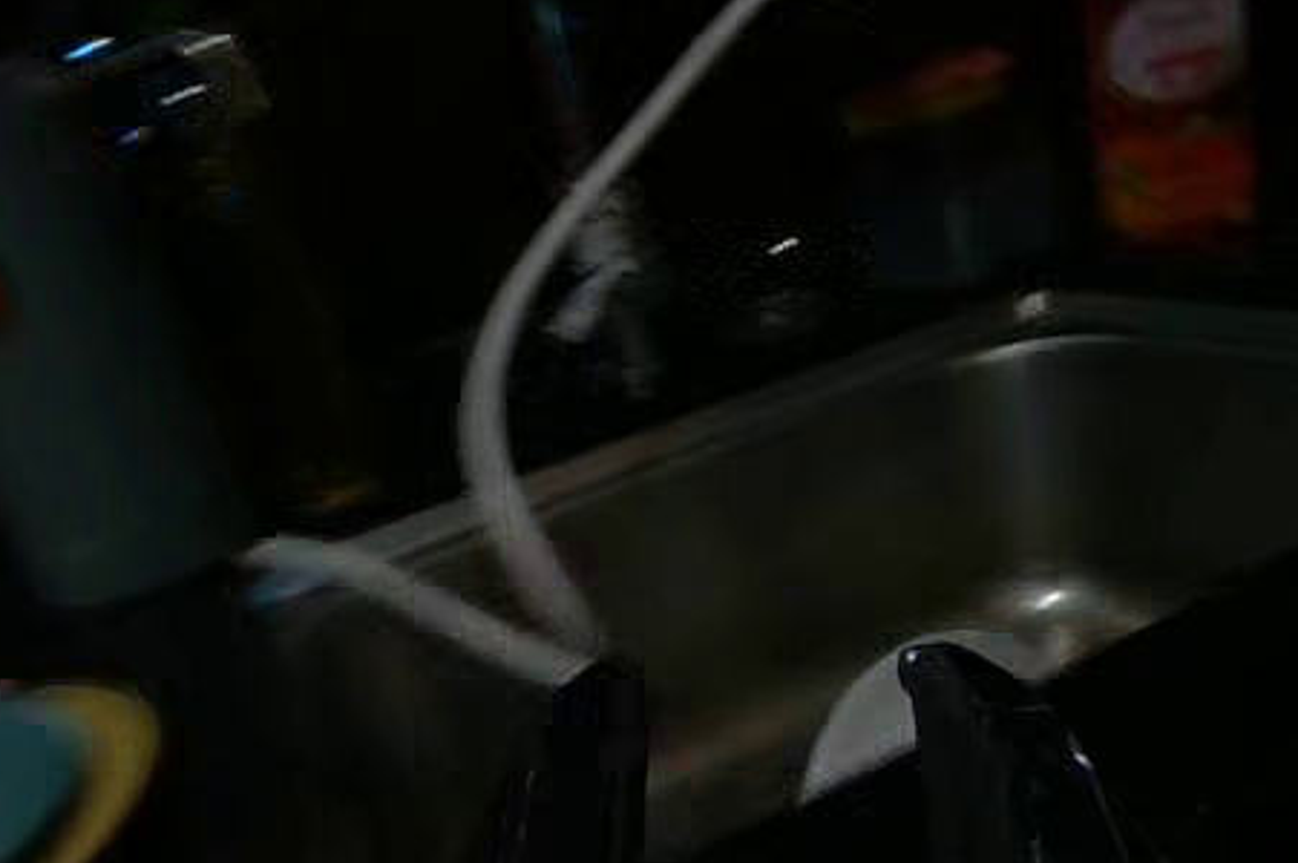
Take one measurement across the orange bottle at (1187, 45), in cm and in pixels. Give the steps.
Actual size ≈ 8.7 cm
Opposite edges: (1089, 51), (1244, 42)
Apparent size = √((1244 - 1089)² + (51 - 42)²) = 155 px
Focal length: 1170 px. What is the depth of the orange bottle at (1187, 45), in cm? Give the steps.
Depth = focal length × actual size / apparent size = 1170 × 8.7 / 155 = 65.7 cm
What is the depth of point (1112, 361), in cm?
67.5
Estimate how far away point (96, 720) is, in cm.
36.5
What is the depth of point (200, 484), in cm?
55.5
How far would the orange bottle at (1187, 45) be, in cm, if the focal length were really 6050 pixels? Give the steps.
Depth = focal length × actual size / apparent size = 6050 × 8.7 / 155 = 339.6 cm
